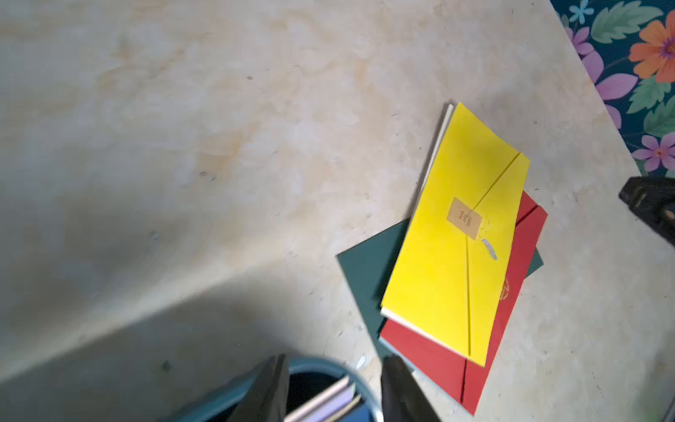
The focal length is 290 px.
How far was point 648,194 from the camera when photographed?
0.586 feet

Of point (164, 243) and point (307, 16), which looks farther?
point (307, 16)

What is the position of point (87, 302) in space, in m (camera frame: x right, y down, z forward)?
(-0.156, 0.054, 0.182)

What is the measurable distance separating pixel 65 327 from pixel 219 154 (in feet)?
0.460

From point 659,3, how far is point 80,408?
74.3cm

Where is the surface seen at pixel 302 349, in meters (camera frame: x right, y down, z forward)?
(-0.026, 0.098, 0.218)

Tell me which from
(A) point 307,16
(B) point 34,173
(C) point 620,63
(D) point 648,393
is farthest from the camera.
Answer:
(C) point 620,63

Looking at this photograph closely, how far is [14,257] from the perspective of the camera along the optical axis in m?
0.175

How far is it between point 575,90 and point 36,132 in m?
0.623

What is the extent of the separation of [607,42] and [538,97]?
191 millimetres

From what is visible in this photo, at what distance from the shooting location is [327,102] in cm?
27.3

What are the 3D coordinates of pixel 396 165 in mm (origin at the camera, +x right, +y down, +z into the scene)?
(58, -43, 284)

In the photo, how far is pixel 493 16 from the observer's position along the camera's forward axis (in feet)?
1.304

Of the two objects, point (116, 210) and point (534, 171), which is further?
point (534, 171)

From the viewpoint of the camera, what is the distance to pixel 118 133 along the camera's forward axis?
0.208 m

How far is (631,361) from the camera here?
0.341 m

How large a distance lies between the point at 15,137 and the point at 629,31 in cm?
72.3

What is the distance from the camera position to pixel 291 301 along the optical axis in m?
0.223

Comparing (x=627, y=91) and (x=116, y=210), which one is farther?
(x=627, y=91)

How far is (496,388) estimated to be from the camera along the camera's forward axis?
0.878ft

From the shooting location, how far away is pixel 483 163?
31.5cm

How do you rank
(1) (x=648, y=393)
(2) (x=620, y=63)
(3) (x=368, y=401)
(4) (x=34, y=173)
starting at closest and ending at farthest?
(3) (x=368, y=401) < (4) (x=34, y=173) < (1) (x=648, y=393) < (2) (x=620, y=63)

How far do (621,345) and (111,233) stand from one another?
531 millimetres
